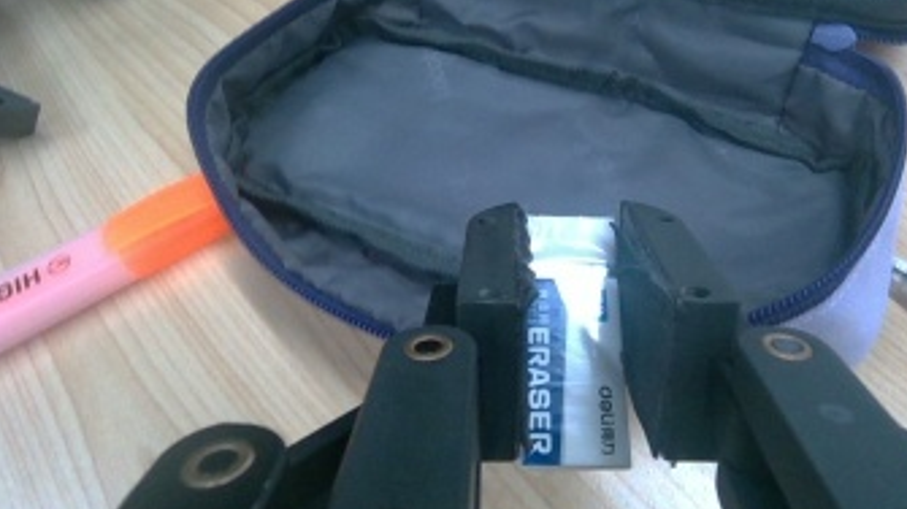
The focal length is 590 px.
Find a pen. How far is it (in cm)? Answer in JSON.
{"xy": [12, 307], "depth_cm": 18.3}
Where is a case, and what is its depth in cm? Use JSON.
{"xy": [596, 55], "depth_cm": 22.6}
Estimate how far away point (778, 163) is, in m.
0.195
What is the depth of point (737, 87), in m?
0.207
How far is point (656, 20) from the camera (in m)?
0.215
